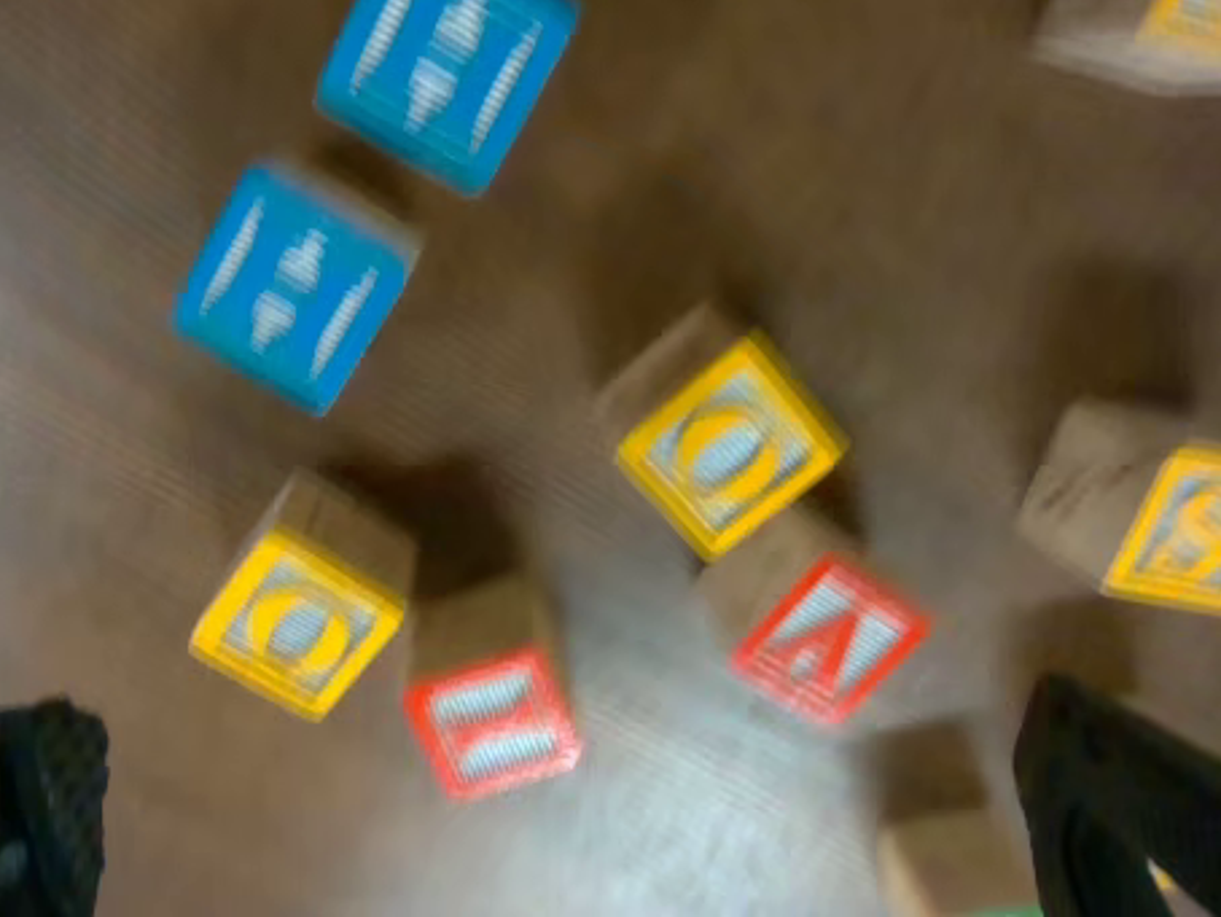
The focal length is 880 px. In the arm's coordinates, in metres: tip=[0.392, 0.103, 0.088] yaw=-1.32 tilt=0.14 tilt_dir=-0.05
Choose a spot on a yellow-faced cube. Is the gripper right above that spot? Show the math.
Yellow-faced cube: pixel (727, 436)
Where the gripper would land: (511, 447)
Error right in the picture ≈ 0.038 m
Error up in the picture ≈ 0.012 m
Picture right, in the arm's axes = (cos(yaw), sin(yaw)) = (cos(-1.32), sin(-1.32)) = (0.248, -0.969)
Picture up, in the arm's axes = (-sin(yaw), cos(yaw)) = (0.969, 0.248)
Move = error right · picture right + error up · picture up = 0.038 · (0.248, -0.969) + 0.012 · (0.969, 0.248) = (0.021, -0.034) m
Goal = tip + move = (0.392, 0.103) + (0.021, -0.034) = (0.413, 0.069) m
Length of the move = √(0.021² + (-0.034)²) = 0.040 m
Lined up (within 0.02 m)? 0.040 ≥ 0.02, so no
